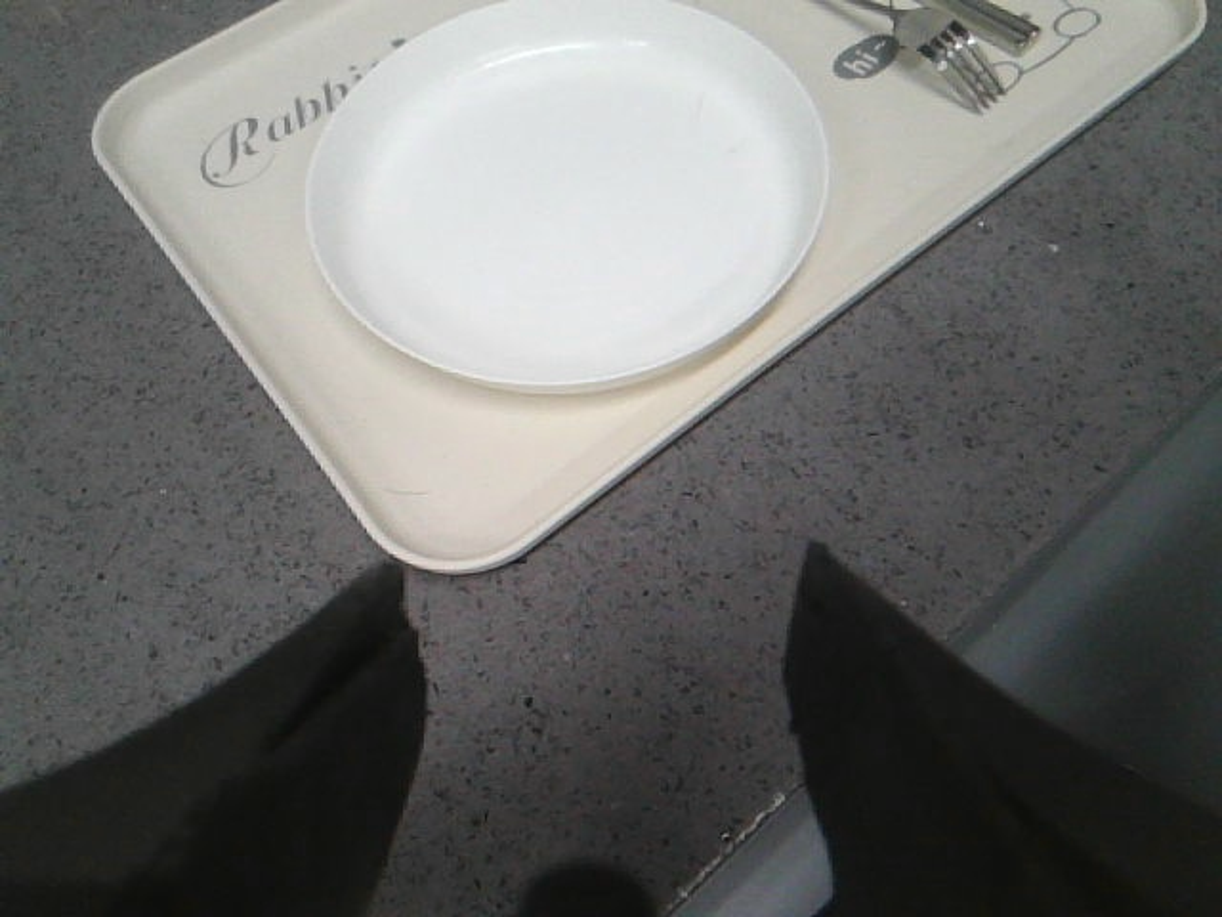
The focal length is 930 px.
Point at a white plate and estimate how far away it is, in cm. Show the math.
Position in the image: (562, 191)
Edges: (308, 195), (825, 195)
Span in pixels = 825 - 308 = 517 px
Real span ≈ 18.1 cm
Depth = focal length · real span / span in pixels = 930 · 18.1 / 517 = 32.6 cm
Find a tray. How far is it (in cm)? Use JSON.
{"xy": [461, 472], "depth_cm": 29.4}
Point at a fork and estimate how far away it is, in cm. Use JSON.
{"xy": [923, 29], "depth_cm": 37.4}
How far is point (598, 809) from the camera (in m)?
0.244
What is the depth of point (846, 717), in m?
0.099
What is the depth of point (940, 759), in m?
0.080
